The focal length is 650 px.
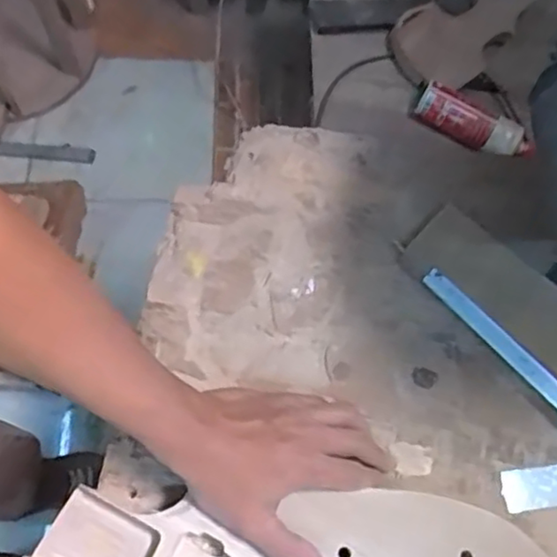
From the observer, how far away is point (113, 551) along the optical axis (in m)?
0.486

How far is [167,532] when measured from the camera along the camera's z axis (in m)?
0.472

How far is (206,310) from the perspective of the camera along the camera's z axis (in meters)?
0.593

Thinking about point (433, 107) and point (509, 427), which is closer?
point (509, 427)

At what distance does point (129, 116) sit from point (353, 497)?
1252mm

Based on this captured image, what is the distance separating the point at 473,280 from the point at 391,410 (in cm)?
13.7

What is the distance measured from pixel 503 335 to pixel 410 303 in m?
0.089

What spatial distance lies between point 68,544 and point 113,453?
76mm

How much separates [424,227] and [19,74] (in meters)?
1.251

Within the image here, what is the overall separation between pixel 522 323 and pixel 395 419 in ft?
0.462

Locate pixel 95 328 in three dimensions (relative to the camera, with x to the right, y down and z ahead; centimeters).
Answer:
(-10.1, 2.8, 37.3)

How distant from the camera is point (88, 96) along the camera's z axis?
5.115 feet

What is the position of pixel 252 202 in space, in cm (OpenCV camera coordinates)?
(-2.5, -7.3, 62.8)

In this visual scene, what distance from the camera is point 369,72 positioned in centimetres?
117.0

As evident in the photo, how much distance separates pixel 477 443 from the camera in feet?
1.779

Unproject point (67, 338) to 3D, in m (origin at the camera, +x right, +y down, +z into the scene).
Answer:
(-0.112, 0.032, 0.360)

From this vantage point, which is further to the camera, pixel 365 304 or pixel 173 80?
pixel 173 80

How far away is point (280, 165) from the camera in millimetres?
642

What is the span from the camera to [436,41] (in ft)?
3.637

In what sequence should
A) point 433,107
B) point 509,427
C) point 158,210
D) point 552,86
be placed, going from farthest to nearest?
1. point 158,210
2. point 433,107
3. point 509,427
4. point 552,86

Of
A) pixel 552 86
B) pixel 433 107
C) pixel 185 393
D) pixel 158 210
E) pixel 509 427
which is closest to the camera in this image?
pixel 552 86

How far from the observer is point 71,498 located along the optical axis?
0.498m

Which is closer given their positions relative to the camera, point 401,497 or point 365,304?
point 401,497
